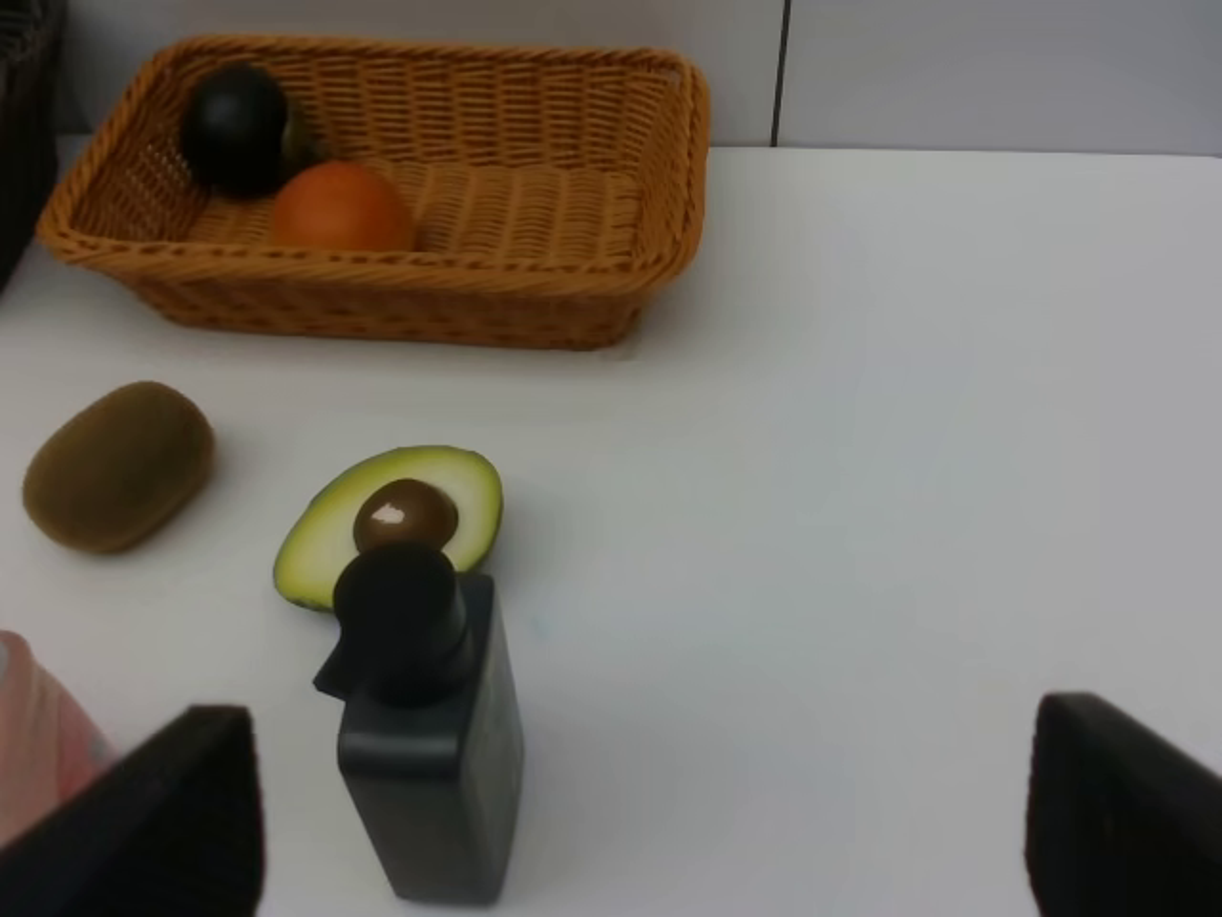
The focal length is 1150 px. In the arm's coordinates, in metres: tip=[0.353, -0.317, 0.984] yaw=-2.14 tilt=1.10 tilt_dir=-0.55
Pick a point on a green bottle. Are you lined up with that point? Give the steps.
Green bottle: at (430, 736)
Spot straight below the gripper: below the picture
Error right in the picture ≈ -0.057 m
Error up in the picture ≈ 0.092 m
Picture right, in the arm's axes = (cos(yaw), sin(yaw)) = (cos(-2.14), sin(-2.14)) = (-0.539, -0.842)
Picture up, in the arm's axes = (-sin(yaw), cos(yaw)) = (0.842, -0.539)
Move = error right * picture right + error up * picture up = -0.057 * (-0.539, -0.842) + 0.092 * (0.842, -0.539) = (0.108, -0.002) m
Target = tip + move = (0.353, -0.317) + (0.108, -0.002) = (0.461, -0.319) m
Distance to move = sqrt(0.108^2 + (-0.002)^2) = 0.108 m
Lined up (within 0.02 m)? 0.108 >= 0.02, so no
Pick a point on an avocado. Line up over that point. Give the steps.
Avocado: at (390, 522)
Spot straight below the gripper: below the picture
Error right in the picture ≈ -0.093 m
Error up in the picture ≈ 0.209 m
Picture right, in the arm's axes = (cos(yaw), sin(yaw)) = (cos(-2.14), sin(-2.14)) = (-0.539, -0.842)
Picture up, in the arm's axes = (-sin(yaw), cos(yaw)) = (0.842, -0.539)
Move = error right * picture right + error up * picture up = -0.093 * (-0.539, -0.842) + 0.209 * (0.842, -0.539) = (0.226, -0.034) m
Target = tip + move = (0.353, -0.317) + (0.226, -0.034) = (0.579, -0.351) m
Distance to move = sqrt(0.226^2 + (-0.034)^2) = 0.229 m
Lined up before the move (within 0.02 m)? 0.229 >= 0.02, so no
